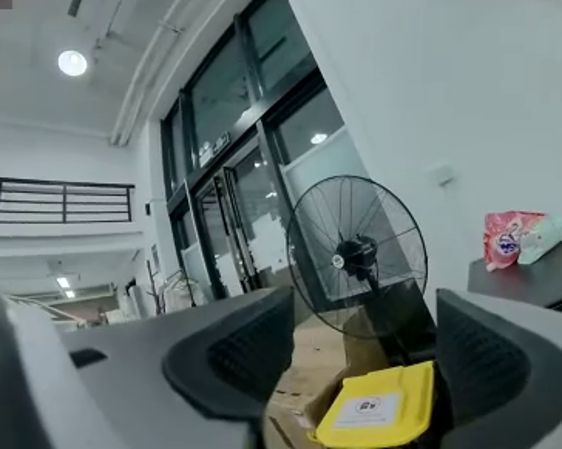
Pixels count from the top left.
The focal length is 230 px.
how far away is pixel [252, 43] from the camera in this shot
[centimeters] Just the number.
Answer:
286
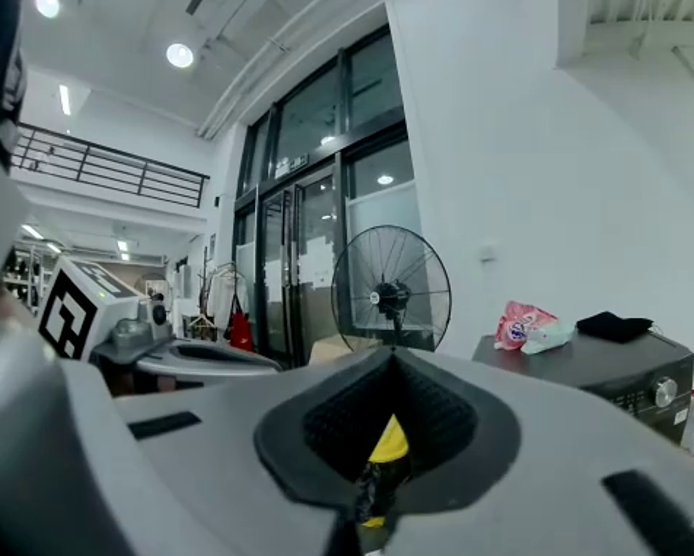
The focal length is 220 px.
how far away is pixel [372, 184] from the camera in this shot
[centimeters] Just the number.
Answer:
216
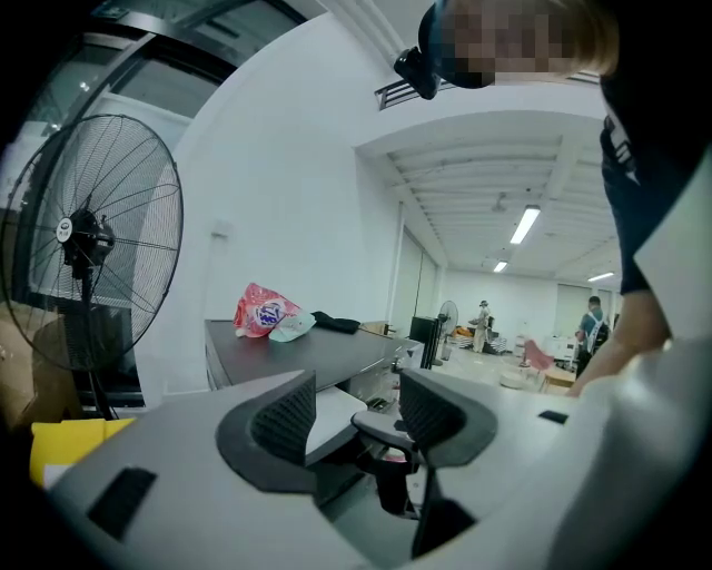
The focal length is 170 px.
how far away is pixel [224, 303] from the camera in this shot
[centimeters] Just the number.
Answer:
75
